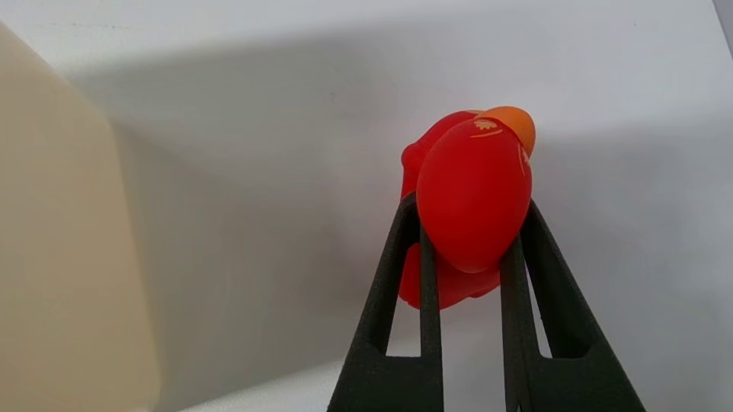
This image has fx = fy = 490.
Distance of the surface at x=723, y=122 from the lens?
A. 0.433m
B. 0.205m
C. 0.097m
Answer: B
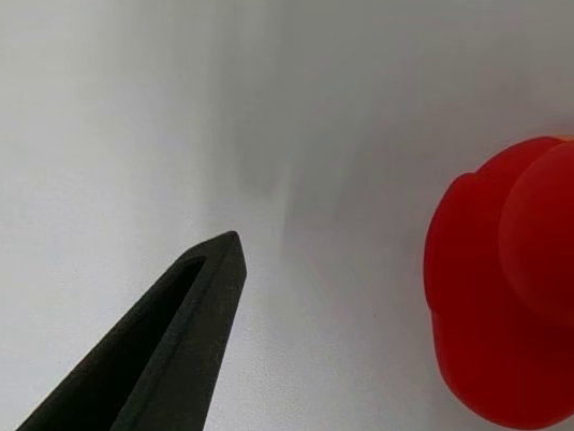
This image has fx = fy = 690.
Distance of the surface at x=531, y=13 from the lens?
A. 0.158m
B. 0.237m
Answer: A
